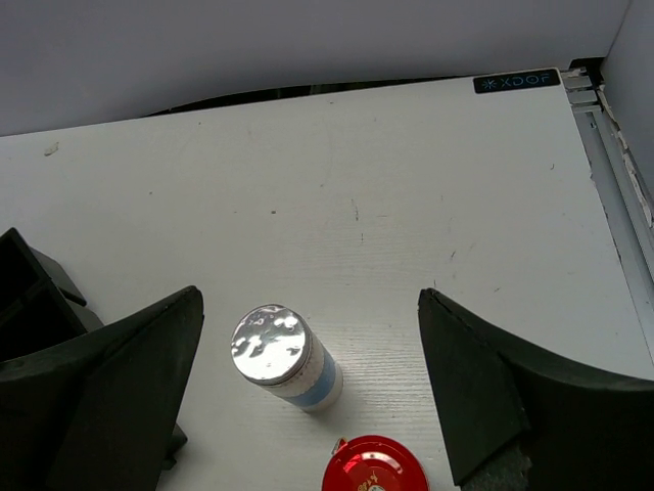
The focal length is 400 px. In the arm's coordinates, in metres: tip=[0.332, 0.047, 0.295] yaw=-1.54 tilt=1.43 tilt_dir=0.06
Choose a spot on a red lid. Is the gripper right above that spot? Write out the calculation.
Red lid: pixel (371, 462)
Where the gripper would land: (385, 416)
Offset right in the picture ≈ 0.002 m
Offset up in the picture ≈ -0.047 m
Picture right, in the arm's axes = (cos(yaw), sin(yaw)) = (cos(-1.54), sin(-1.54)) = (0.031, -1.000)
Picture up, in the arm's axes = (-sin(yaw), cos(yaw)) = (1.000, 0.031)
Move = offset right × picture right + offset up × picture up = 0.002 × (0.031, -1.000) + (-0.047) × (1.000, 0.031) = (-0.047, -0.003) m
Target = tip + move = (0.332, 0.047) + (-0.047, -0.003) = (0.285, 0.044) m
Distance to move = √((-0.047)² + (-0.003)²) = 0.047 m
Lined up (within 0.02 m)? 0.047 ≥ 0.02, so no
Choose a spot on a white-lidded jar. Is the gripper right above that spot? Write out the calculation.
White-lidded jar: pixel (278, 353)
Where the gripper would land: (385, 416)
Offset right in the picture ≈ -0.058 m
Offset up in the picture ≈ 0.021 m
Picture right, in the arm's axes = (cos(yaw), sin(yaw)) = (cos(-1.54), sin(-1.54)) = (0.031, -1.000)
Picture up, in the arm's axes = (-sin(yaw), cos(yaw)) = (1.000, 0.031)
Move = offset right × picture right + offset up × picture up = -0.058 × (0.031, -1.000) + 0.021 × (1.000, 0.031) = (0.019, 0.059) m
Target = tip + move = (0.332, 0.047) + (0.019, 0.059) = (0.351, 0.106) m
Distance to move = √(0.019² + 0.059²) = 0.062 m
Lined up (within 0.02 m)? 0.062 ≥ 0.02, so no
